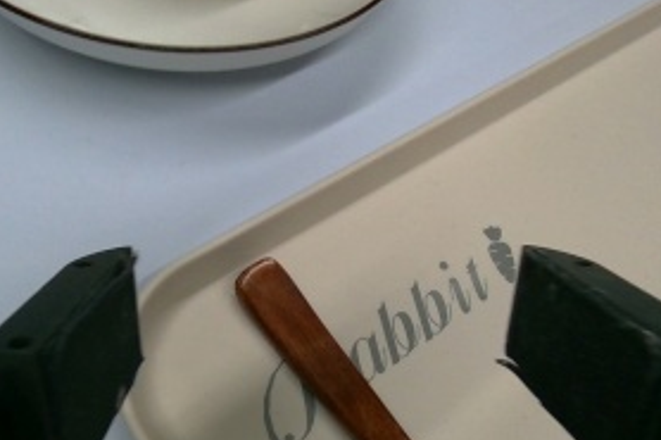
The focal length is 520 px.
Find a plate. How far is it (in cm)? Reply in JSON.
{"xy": [586, 165], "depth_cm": 19.1}
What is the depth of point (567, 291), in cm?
8.5
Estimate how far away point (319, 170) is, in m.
0.177
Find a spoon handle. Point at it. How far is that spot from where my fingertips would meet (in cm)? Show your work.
Where the fingertips would meet: at (333, 312), depth ~ 11.4 cm
Spoon handle: at (269, 296), depth ~ 15.3 cm
Ahead = object depth - fingertip depth = 15.3 - 11.4 = 3.9 cm
Right of the fingertips ~ -1.6 cm
Down from the fingertips ~ -0.2 cm
Total distance = sqrt(ahead**2 + right**2 + down**2) = sqrt(3.9**2 + (-1.6)**2 + (-0.2)**2) = 4.2 cm
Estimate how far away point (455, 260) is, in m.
0.169
